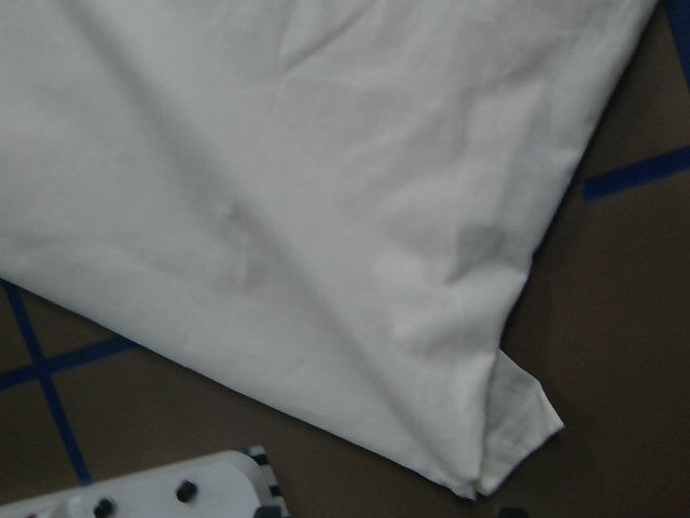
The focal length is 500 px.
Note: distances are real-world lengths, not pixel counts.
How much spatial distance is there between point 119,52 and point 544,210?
235 mm

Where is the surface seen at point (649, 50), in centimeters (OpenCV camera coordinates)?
(13.2, -9.0, 21.5)

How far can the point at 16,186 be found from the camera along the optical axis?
0.969ft

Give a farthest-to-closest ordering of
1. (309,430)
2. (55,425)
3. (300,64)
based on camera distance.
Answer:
1. (55,425)
2. (309,430)
3. (300,64)

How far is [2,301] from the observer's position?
312 mm

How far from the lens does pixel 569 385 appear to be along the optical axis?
24.0cm

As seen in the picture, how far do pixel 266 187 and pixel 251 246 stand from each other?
0.109 feet

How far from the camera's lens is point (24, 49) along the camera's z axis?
283mm

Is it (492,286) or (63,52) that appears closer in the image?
(492,286)

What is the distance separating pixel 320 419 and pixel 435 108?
0.170 meters

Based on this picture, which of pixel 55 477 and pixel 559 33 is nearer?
pixel 559 33

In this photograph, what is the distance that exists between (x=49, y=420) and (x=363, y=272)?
0.232 metres

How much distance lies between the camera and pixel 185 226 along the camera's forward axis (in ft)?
0.904

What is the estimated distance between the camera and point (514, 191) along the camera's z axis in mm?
231

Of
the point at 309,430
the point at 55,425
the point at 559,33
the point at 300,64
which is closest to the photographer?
the point at 559,33

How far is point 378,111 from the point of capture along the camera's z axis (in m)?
0.241

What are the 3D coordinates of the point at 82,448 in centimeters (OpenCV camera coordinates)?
(-16.7, 12.1, 31.6)

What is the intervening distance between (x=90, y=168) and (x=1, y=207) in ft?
0.218

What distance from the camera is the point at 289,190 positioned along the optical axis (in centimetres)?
25.5

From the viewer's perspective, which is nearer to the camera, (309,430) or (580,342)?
(580,342)

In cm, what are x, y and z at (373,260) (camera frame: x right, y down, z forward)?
(1.4, 0.2, 25.0)

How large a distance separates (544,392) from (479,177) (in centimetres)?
10.9

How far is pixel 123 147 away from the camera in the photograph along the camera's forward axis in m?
0.277
